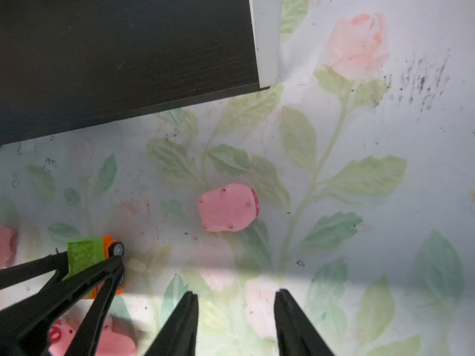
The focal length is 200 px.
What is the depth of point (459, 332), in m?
0.133
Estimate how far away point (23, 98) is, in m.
0.192
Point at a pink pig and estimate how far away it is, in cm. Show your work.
Pixel: (229, 205)
Opposite edges: (200, 214), (258, 202)
Size in pixels = √((258 − 200)² + (214 − 202)²) = 59 px
Physical size ≈ 4.2 cm
Distance = focal length × physical size / size in pixels = 200 × 4.2 / 59 = 14.2 cm
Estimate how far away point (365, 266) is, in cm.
14.4
